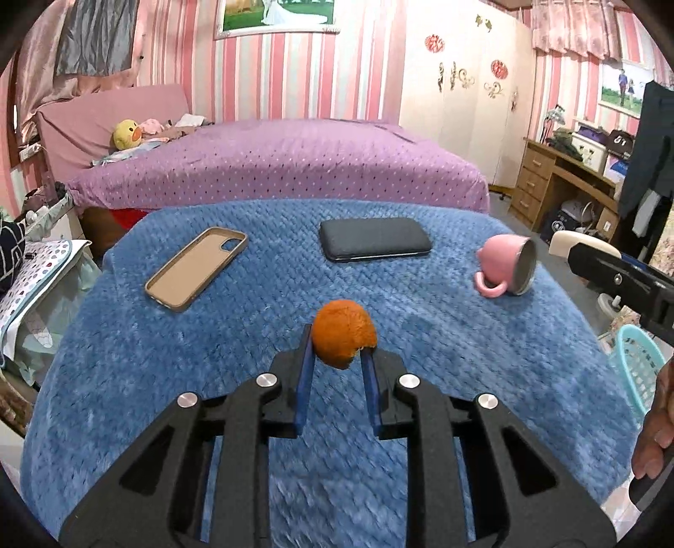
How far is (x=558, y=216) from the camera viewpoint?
1463mm

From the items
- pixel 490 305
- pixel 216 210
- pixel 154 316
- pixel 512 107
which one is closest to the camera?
pixel 154 316

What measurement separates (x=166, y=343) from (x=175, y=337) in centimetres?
1.2

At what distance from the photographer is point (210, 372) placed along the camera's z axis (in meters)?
0.20

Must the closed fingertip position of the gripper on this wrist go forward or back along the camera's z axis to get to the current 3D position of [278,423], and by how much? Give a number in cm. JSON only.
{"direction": "back", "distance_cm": 6.7}

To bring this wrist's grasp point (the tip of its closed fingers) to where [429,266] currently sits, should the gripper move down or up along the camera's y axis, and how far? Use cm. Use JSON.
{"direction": "up", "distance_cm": 3.7}

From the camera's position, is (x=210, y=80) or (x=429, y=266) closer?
(x=429, y=266)

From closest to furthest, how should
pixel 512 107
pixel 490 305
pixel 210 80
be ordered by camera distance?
pixel 490 305, pixel 512 107, pixel 210 80

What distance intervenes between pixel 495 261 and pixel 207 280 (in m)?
0.36

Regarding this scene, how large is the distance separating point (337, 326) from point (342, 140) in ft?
3.91

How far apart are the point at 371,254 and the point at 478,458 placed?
0.970ft

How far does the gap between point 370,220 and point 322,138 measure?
3.106 ft

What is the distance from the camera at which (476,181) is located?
37.60 inches

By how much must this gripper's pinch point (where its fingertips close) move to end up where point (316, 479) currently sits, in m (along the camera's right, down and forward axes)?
(-0.013, 0.108, 0.003)

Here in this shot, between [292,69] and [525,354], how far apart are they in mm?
2940

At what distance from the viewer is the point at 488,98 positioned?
1831 millimetres

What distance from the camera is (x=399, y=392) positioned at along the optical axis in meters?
0.07

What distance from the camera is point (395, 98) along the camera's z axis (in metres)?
2.05

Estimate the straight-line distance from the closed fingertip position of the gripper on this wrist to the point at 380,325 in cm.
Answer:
13.5

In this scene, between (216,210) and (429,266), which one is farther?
(216,210)

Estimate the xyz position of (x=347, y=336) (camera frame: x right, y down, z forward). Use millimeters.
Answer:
(4, 26, 97)

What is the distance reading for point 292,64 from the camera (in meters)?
2.06

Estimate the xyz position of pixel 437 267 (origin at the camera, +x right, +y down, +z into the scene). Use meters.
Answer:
(0.137, -0.002, 0.335)

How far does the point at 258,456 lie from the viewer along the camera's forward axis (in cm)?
4.8

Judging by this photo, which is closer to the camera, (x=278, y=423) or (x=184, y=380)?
(x=278, y=423)

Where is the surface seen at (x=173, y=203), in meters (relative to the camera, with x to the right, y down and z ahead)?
(-0.670, -0.266, 0.899)

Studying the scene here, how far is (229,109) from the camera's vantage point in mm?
2279
